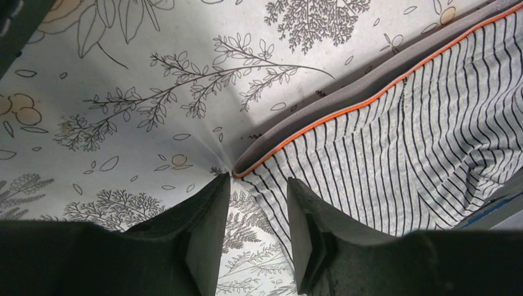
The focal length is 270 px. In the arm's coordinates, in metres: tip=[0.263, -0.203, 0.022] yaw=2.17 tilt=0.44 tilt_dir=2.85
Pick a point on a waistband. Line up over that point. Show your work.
Waistband: pixel (345, 98)
Spot straight below the gripper: (253, 174)
Offset right in the picture ≈ 0.053 m
Offset up in the picture ≈ 0.042 m
Picture right, in the arm's axes = (cos(yaw), sin(yaw)) = (cos(2.17), sin(2.17)) = (-0.564, 0.826)
Picture up, in the arm's axes = (-sin(yaw), cos(yaw)) = (-0.826, -0.564)
Move = offset right * picture right + offset up * picture up = 0.053 * (-0.564, 0.826) + 0.042 * (-0.826, -0.564) = (-0.065, 0.020) m
New position = tip + move = (0.263, -0.203) + (-0.065, 0.020) = (0.198, -0.183) m
Length of the move = sqrt((-0.065)^2 + 0.020^2) = 0.068 m
Lined up already (within 0.02 m)? 0.068 >= 0.02, so no
